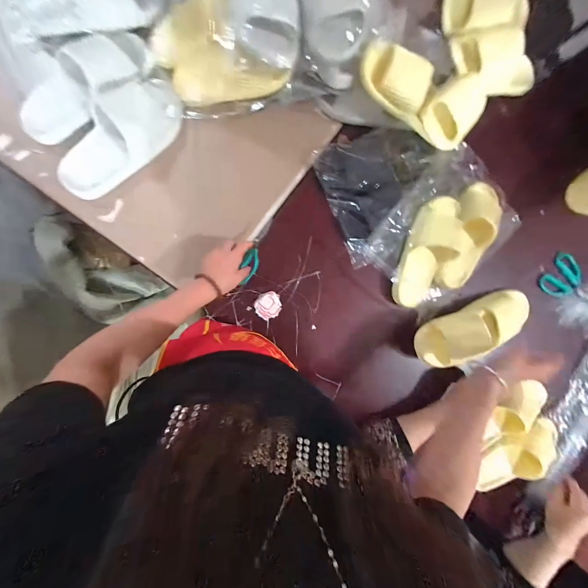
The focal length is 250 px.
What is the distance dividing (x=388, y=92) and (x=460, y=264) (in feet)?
1.234

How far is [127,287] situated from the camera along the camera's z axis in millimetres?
879

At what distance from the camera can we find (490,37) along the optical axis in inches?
19.59

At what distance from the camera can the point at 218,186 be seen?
21.75 inches

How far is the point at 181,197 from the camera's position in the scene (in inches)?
20.92

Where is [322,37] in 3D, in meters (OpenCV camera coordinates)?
(0.047, -0.427, 0.420)

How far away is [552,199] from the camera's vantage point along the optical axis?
1.950ft

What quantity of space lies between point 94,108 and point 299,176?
41.0cm

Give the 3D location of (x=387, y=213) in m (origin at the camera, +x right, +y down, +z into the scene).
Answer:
(0.193, -0.167, 0.521)

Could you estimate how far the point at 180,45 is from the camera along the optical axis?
480 millimetres

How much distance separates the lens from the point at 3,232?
3.835ft

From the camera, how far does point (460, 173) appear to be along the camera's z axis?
1.898 ft

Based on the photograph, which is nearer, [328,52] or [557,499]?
[328,52]

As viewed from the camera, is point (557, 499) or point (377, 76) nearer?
point (377, 76)

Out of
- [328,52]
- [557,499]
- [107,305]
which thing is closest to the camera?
[328,52]

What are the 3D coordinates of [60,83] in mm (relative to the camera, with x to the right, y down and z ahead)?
(-441, -396, 476)

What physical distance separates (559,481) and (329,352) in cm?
57.8

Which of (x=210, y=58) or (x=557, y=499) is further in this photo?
(x=557, y=499)

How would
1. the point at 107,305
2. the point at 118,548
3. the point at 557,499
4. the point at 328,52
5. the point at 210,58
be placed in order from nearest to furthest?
the point at 118,548
the point at 328,52
the point at 210,58
the point at 557,499
the point at 107,305

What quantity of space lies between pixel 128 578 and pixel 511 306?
776mm

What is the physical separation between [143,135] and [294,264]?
0.392m

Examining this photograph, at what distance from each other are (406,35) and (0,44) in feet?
2.616

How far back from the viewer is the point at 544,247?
0.613m
